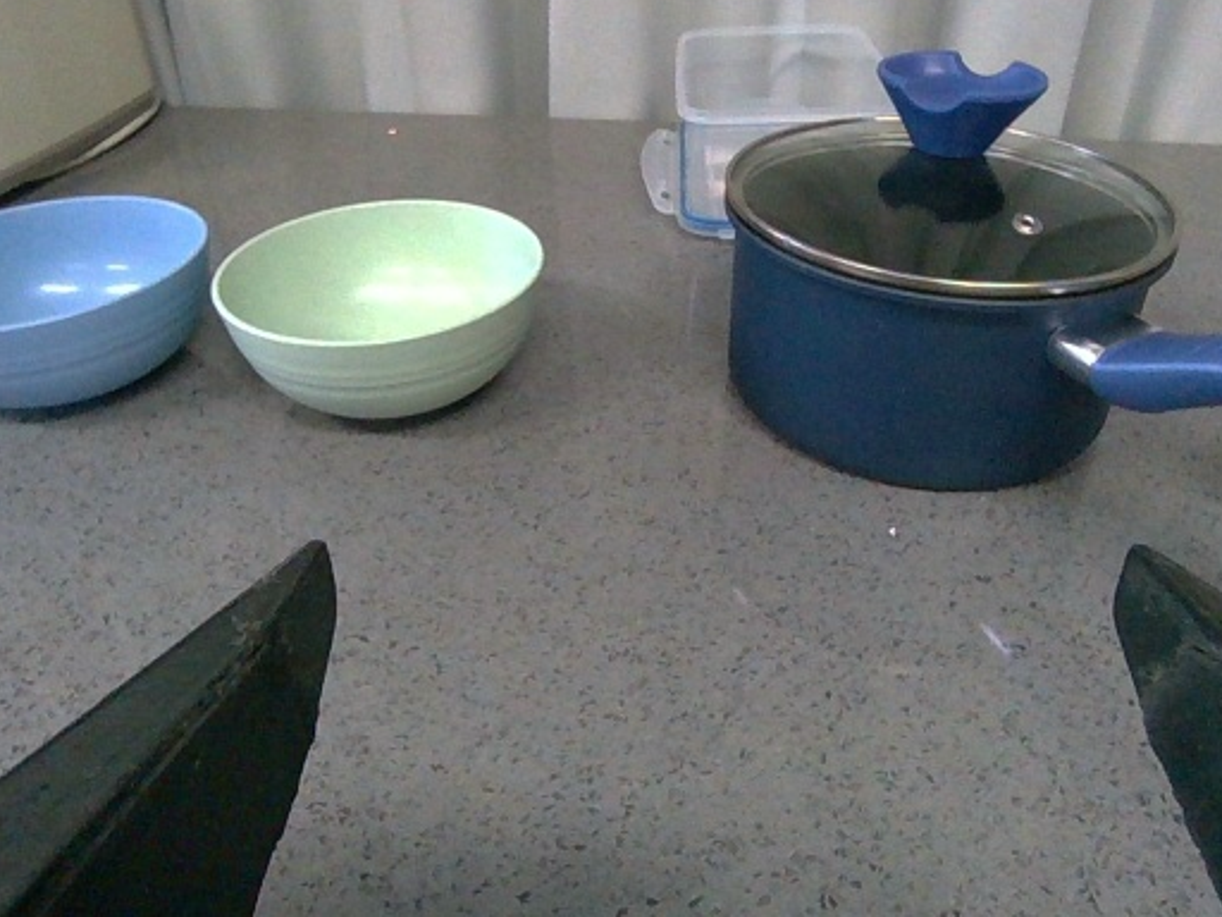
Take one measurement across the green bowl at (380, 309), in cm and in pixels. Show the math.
Real span: about 12.2 cm
Edges: (218, 309), (531, 309)
Apparent span = 531 - 218 = 313 px
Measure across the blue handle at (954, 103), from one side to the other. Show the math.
Real span: about 4.6 cm
Edges: (896, 103), (1029, 103)
Apparent span = 1029 - 896 = 133 px
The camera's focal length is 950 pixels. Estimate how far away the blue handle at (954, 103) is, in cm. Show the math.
Distance = focal length * real span / apparent span = 950 * 4.6 / 133 = 32.9 cm
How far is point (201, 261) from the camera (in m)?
0.406
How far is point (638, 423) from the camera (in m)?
0.389
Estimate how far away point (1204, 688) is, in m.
0.087
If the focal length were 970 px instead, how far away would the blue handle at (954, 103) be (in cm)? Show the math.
Distance = focal length * real span / apparent span = 970 * 4.6 / 133 = 33.5 cm
